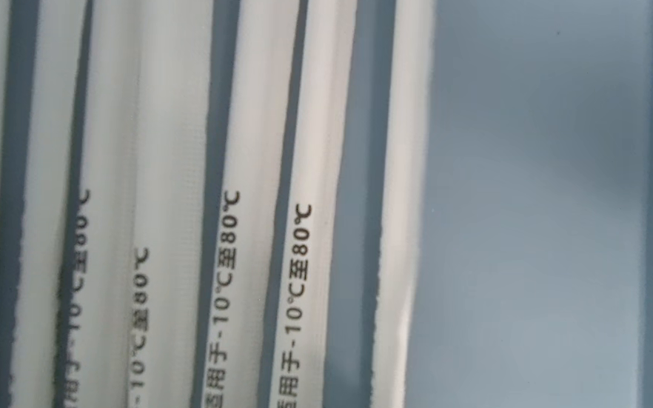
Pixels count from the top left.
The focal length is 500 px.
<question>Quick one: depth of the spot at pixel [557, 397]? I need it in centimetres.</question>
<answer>About 11.7 centimetres.</answer>
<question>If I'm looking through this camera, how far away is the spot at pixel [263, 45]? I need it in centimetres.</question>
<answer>About 10.0 centimetres.</answer>
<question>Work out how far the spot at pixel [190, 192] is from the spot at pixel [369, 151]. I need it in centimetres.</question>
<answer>About 3.8 centimetres.</answer>
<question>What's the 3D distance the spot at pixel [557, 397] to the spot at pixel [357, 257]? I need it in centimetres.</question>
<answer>About 6.1 centimetres.</answer>
